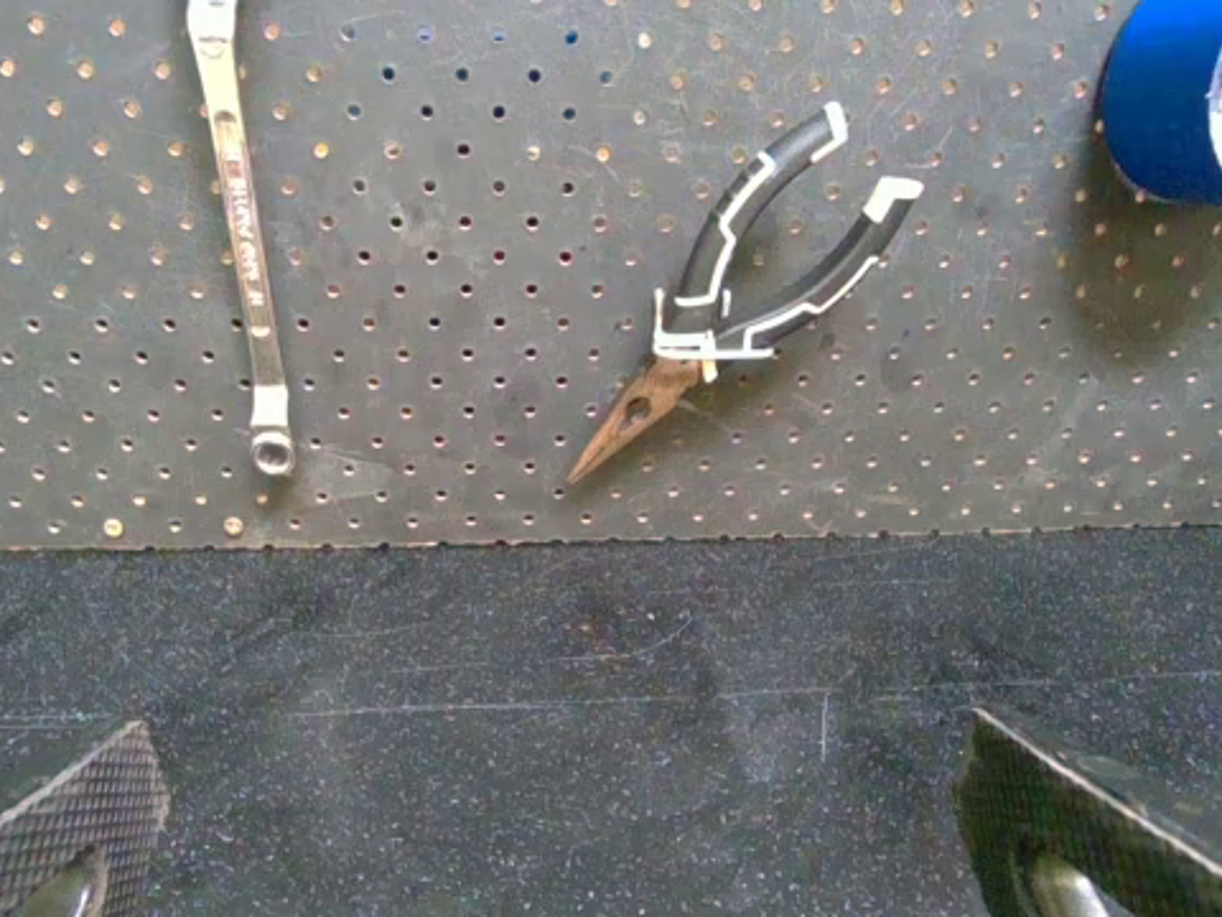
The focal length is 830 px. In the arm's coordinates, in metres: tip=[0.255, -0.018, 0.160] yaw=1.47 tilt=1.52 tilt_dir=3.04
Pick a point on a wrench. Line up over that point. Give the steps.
Wrench: at (240, 227)
Where the gripper would land: below the image
Offset right in the image ≈ -0.122 m
Offset up in the image ≈ 0.223 m
Image right, in the arm's axes = (cos(yaw), sin(yaw)) = (cos(1.47), sin(1.47)) = (0.101, 0.995)
Image up, in the arm's axes = (-sin(yaw), cos(yaw)) = (-0.995, 0.101)
Move = offset right * image right + offset up * image up = -0.122 * (0.101, 0.995) + 0.223 * (-0.995, 0.101) = (-0.234, -0.099) m
Target = tip + move = (0.255, -0.018) + (-0.234, -0.099) = (0.021, -0.117) m
Distance to move = sqrt((-0.234)^2 + (-0.099)^2) = 0.254 m
Lined up before the move (within 0.02 m)? 0.254 >= 0.02, so no
